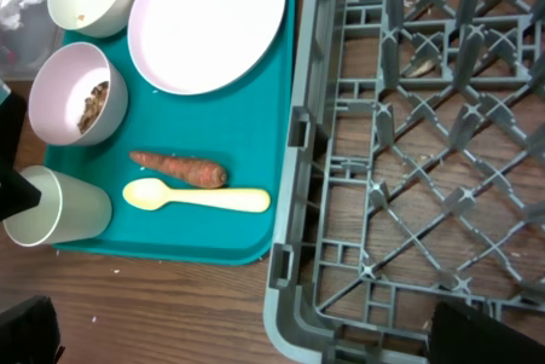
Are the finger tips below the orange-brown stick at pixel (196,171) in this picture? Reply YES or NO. YES.
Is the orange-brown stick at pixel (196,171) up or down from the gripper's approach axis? Down.
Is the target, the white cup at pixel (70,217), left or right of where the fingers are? Left.
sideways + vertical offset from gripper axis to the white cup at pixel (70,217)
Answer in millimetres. 165 millimetres to the left, 121 millimetres down.
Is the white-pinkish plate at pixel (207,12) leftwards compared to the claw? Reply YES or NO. YES.
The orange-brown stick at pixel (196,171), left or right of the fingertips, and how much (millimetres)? 47 millimetres to the left.
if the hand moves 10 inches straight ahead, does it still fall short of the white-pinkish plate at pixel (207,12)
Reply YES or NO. YES.
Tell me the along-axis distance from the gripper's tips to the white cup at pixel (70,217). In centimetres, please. 24.7 centimetres.
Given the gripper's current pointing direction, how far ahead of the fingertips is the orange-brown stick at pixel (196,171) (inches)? 10.7 inches.
